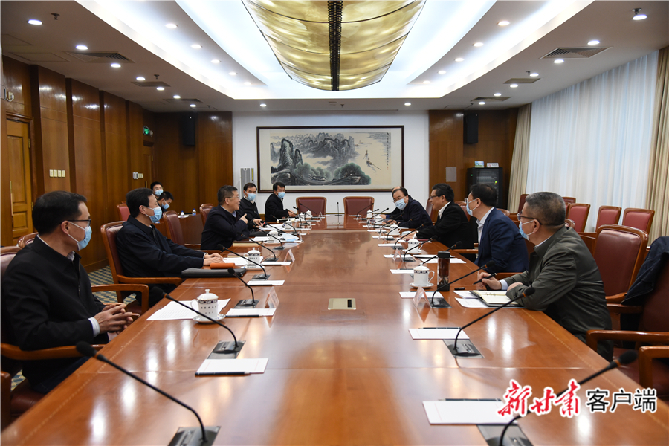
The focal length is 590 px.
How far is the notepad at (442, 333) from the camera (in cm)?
232.5
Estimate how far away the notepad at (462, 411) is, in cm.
151.1
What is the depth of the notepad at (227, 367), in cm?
195.1
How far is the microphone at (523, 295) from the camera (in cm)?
207.1
